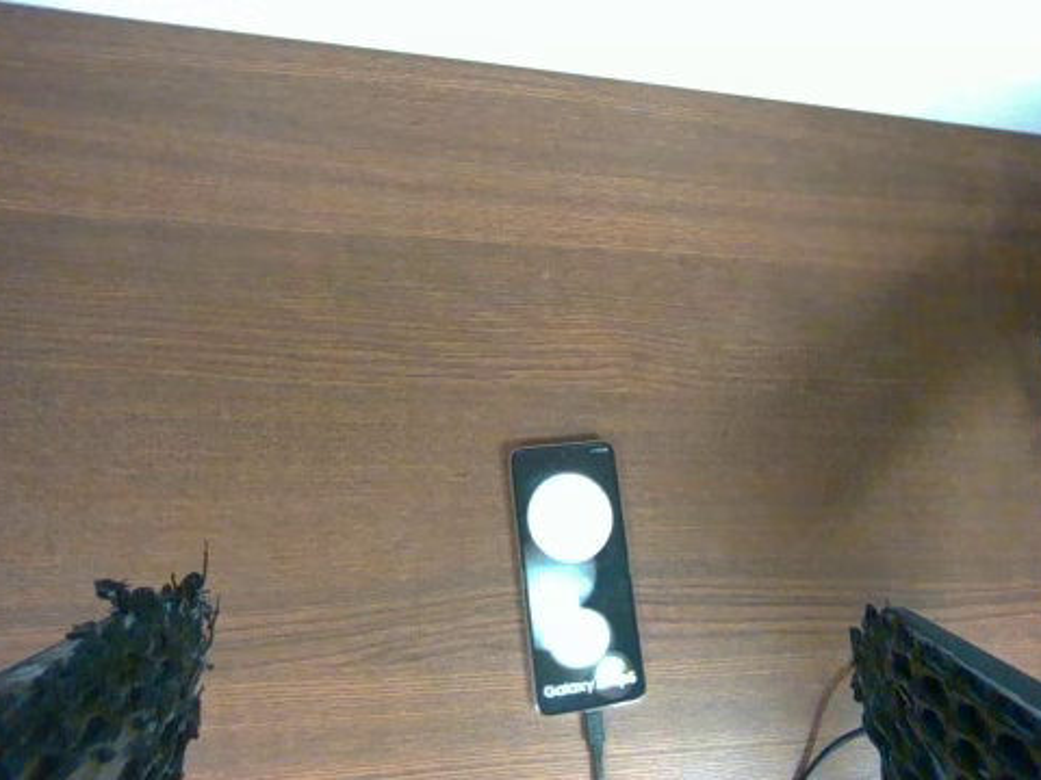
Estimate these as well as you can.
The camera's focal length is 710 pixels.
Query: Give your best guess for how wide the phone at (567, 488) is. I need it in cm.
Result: 7.0 cm
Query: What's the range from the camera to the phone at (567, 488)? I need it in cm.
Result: 46.2 cm
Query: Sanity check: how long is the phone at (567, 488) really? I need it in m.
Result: 0.165 m
